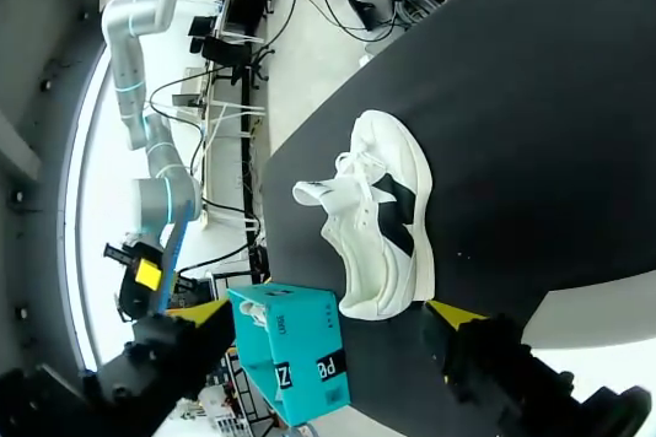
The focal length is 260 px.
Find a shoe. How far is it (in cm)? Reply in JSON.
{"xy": [374, 201], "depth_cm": 29.2}
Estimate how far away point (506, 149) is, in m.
0.231
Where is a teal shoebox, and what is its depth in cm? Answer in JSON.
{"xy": [289, 341], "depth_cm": 44.7}
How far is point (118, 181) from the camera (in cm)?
249.3
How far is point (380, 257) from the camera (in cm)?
29.2
